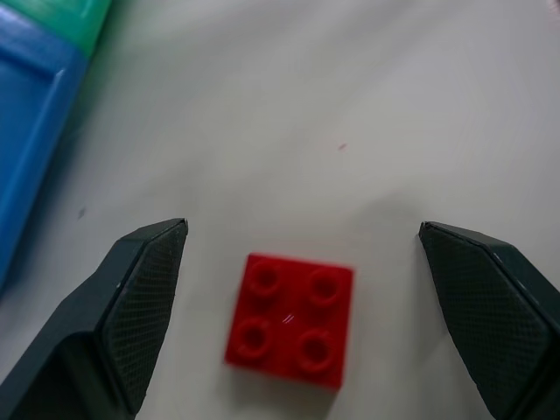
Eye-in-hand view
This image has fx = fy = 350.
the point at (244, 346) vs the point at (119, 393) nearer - the point at (119, 393)
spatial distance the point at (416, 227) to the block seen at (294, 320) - 49 mm
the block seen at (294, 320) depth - 91 mm
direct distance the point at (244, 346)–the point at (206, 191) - 59 mm
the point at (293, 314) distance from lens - 92 mm
